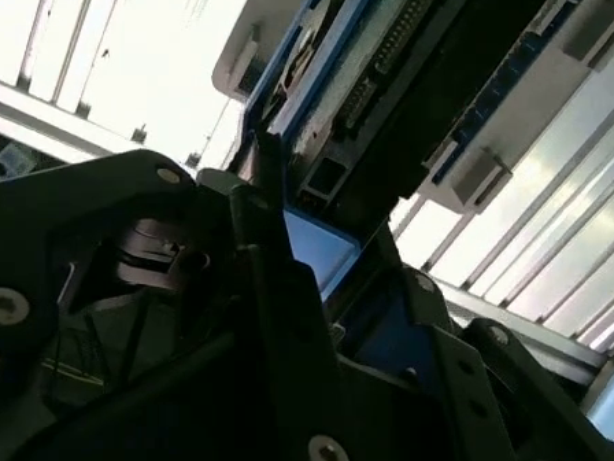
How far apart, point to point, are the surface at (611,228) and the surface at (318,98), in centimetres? 37.3 cm
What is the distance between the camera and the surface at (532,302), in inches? 18.1 in
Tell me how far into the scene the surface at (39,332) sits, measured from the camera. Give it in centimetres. 6.3 cm
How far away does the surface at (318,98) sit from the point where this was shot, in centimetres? 13.3 cm
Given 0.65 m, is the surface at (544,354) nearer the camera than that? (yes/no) yes
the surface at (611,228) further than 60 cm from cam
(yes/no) no
